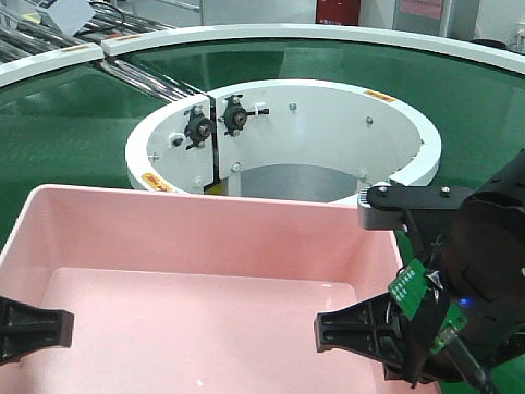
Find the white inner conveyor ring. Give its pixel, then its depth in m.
(298, 137), 1.403 m
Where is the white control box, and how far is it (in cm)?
(62, 5), 200.9 cm
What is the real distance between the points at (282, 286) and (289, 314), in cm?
3.3
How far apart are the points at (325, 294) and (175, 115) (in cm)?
73.9
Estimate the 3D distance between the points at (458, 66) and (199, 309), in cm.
137.3
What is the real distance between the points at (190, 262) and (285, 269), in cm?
9.6
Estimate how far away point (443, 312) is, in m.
0.276
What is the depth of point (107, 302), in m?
0.499
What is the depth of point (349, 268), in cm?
54.1
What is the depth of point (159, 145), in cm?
114.3
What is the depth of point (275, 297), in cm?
52.7
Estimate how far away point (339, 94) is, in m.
1.318
